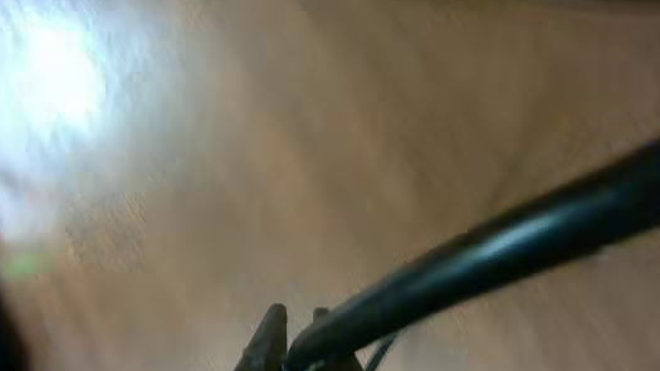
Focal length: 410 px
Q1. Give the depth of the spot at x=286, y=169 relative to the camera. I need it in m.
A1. 0.243 m.

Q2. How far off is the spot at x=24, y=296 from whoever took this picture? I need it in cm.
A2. 28.5 cm.

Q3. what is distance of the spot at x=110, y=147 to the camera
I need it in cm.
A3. 26.5 cm.

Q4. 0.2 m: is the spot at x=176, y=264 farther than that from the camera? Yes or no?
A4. Yes.

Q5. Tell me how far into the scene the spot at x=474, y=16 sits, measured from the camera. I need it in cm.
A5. 21.9 cm.

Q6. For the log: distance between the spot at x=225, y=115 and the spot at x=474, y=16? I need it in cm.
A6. 15.1 cm.

